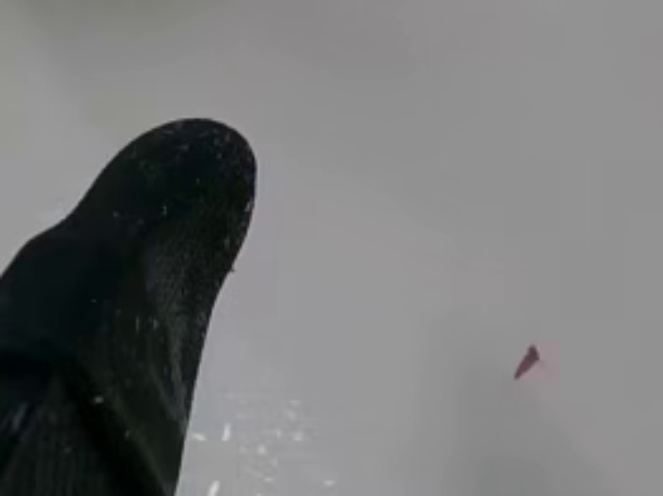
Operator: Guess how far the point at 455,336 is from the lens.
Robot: 7.5 inches.
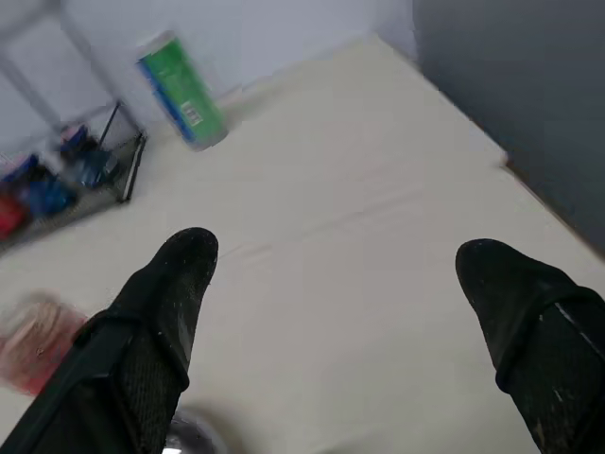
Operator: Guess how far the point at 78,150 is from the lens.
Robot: 20.7 inches.
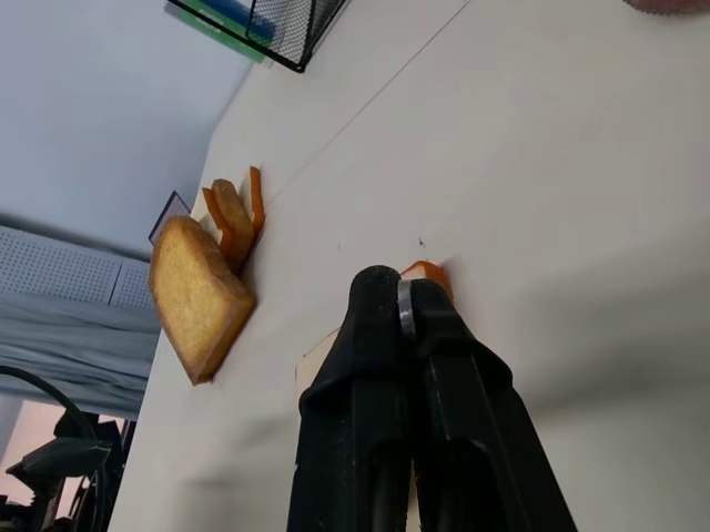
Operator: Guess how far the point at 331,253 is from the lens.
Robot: 10.7 inches.
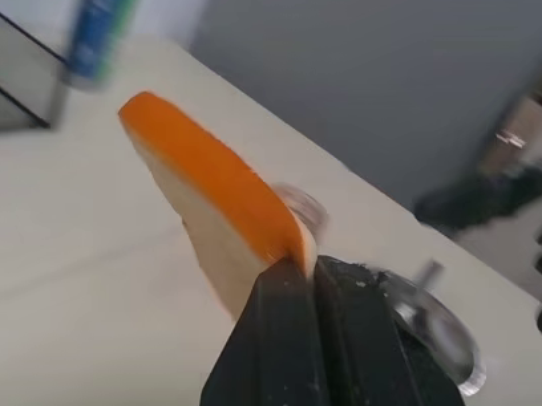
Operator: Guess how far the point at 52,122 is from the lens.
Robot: 20.1 inches.
